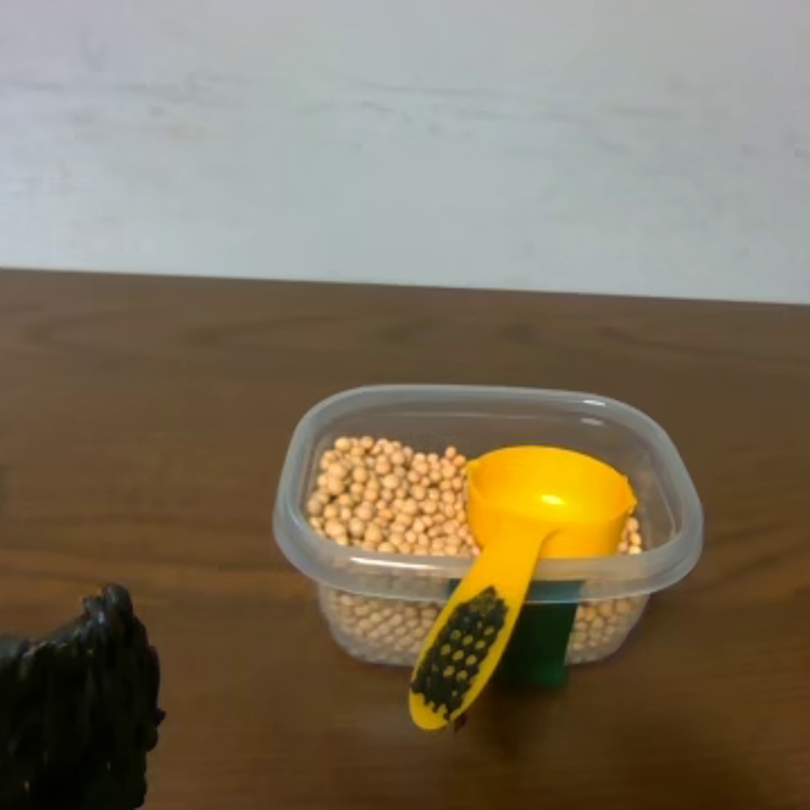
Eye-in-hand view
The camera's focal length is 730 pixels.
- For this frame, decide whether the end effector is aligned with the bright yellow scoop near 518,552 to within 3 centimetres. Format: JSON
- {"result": false}
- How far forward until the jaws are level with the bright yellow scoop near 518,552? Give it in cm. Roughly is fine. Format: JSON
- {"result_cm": 13}
